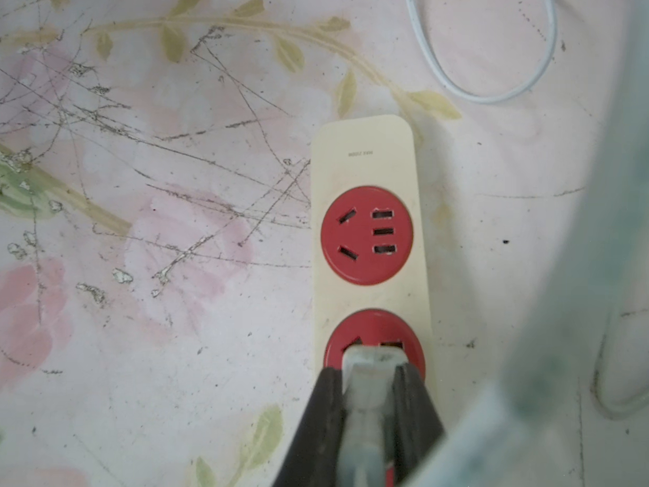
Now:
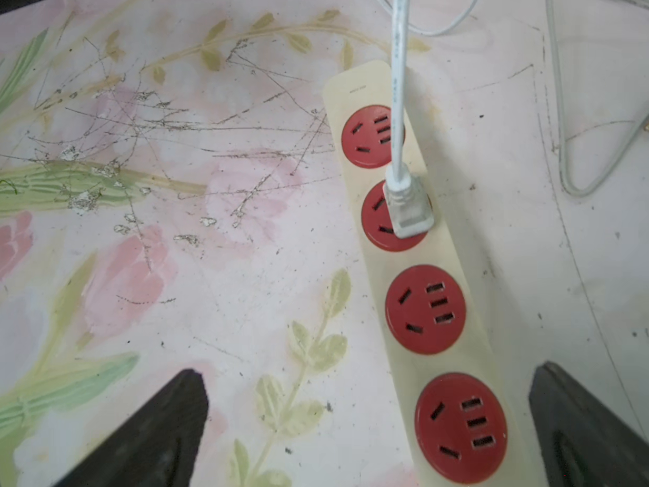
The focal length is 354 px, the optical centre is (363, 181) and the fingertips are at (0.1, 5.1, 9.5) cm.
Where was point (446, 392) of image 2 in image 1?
out of view
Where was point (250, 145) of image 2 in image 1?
[197, 184]
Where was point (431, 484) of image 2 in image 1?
out of view
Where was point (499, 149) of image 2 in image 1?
[519, 299]
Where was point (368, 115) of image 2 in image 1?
[366, 201]
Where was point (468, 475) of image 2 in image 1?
out of view
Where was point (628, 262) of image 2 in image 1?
out of view
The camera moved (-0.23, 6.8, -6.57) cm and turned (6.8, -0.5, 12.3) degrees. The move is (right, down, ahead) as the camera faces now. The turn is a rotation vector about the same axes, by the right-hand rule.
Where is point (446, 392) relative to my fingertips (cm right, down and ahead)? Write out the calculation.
Match in image 1: out of view, so can't triangulate
Depth ≈ 15.3 cm
Right of the camera ≈ 3.6 cm
Down from the camera ≈ 8.5 cm
Offset = (right, down, depth) - fingertips = (3.6, 8.5, 15.3) - (0.1, 5.1, 9.5) = (3.5, 3.4, 5.8) cm
Would the fingertips close on that exact spot? no
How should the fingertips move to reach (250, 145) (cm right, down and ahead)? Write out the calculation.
Match in image 1: (197, 184)
Lens distortion: small
With the camera's turn undone = (197, 184) rotated by (-6.8, 0.5, -12.3) degrees = (207, 261)
Shift in y = 261 - 145 = 116 px
Pixels from centre = 261 - 181 = 80 px
Depth = (focal length × move down - pixels from centre × move ahead) / shift = (354 × 6.8 - 80 × (-6.57)) / 116 = (2407.2 - (-525.6)) / 116 = 2932.8 / 116 = 25.3 cm
Right of the camera ≈ -8.1 cm
Down from the camera ≈ -2.4 cm
Offset = (right, down, depth) - fingertips = (-8.1, -2.4, 25.3) - (0.1, 5.1, 9.5) = (-8.2, -7.5, 15.8) cm
Would the fingertips close on that exact spot? no
